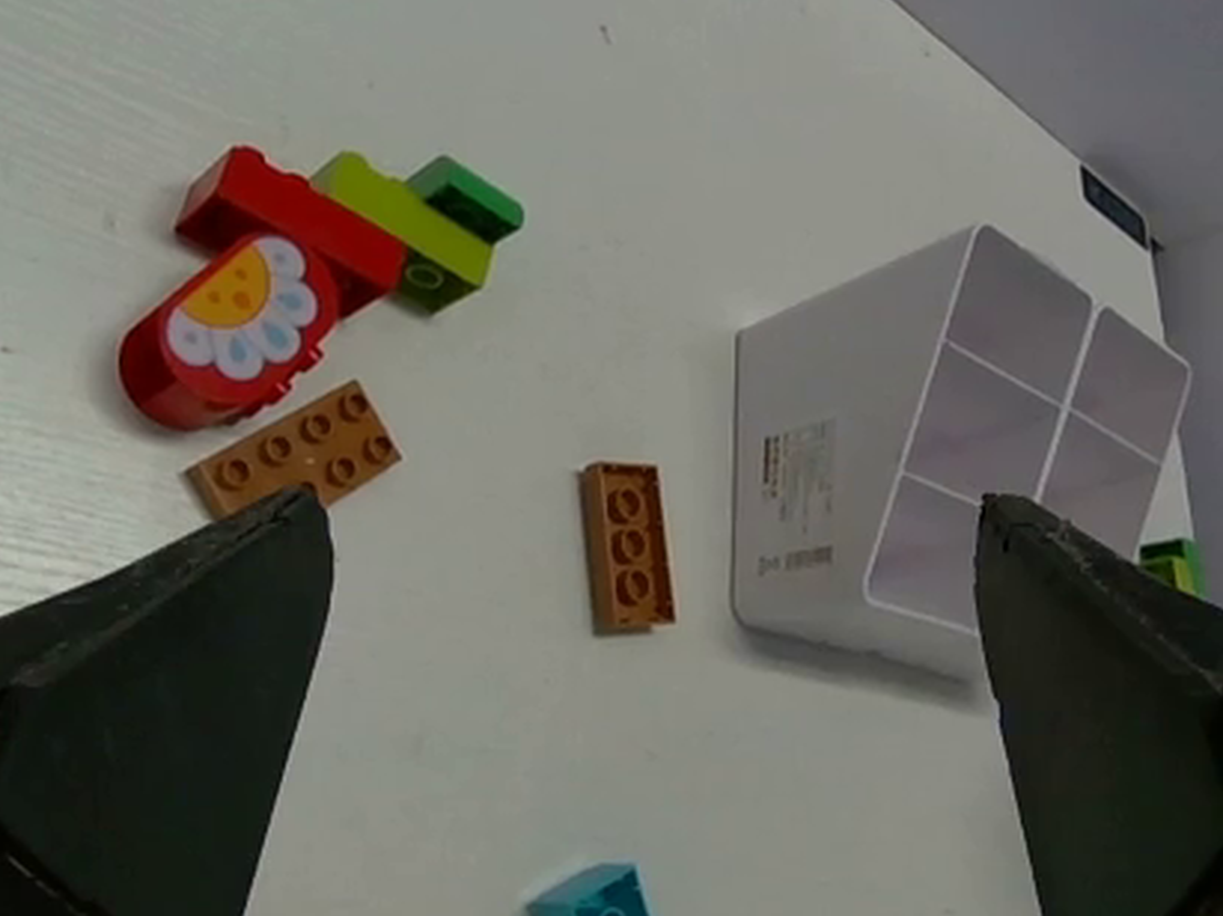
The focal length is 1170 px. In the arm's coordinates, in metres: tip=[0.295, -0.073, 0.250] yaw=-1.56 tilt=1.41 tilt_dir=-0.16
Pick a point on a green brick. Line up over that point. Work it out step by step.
Green brick: pixel (450, 185)
Going straight down, the gripper lands at: (12, 731)
Gap right in the image ≈ 0.078 m
Gap up in the image ≈ 0.183 m
Image right, in the arm's axes = (cos(yaw), sin(yaw)) = (cos(-1.56), sin(-1.56)) = (0.011, -1.000)
Image up, in the arm's axes = (-sin(yaw), cos(yaw)) = (1.000, 0.011)
Move = gap right × image right + gap up × image up = 0.078 × (0.011, -1.000) + 0.183 × (1.000, 0.011) = (0.184, -0.076) m
Target = tip + move = (0.295, -0.073) + (0.184, -0.076) = (0.479, -0.149) m
Length of the move = √(0.184² + (-0.076)²) = 0.199 m
Lined up before the move (within 0.02 m)? 0.199 ≥ 0.02, so no
